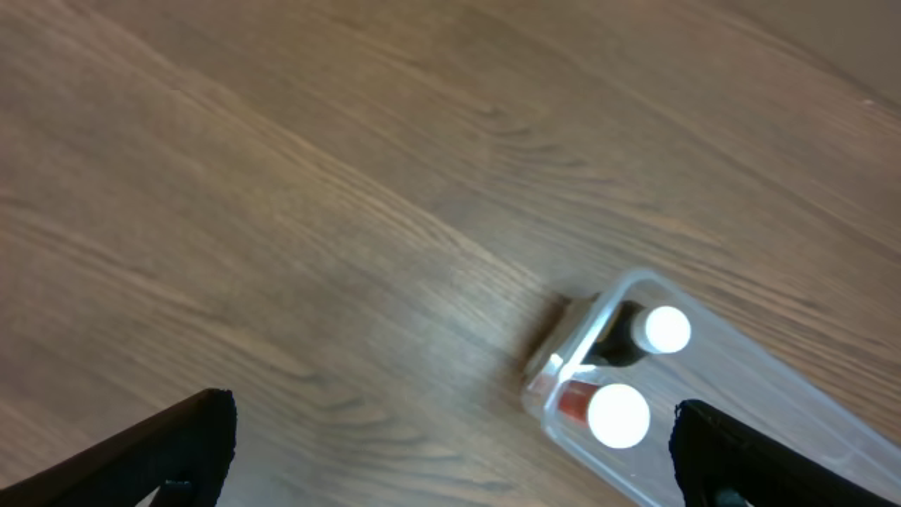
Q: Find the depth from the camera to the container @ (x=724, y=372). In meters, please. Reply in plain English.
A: About 0.412 metres from the camera.
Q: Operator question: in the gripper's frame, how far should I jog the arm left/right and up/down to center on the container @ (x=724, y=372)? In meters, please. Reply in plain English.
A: Shift 0.247 metres to the right and 0.205 metres down.
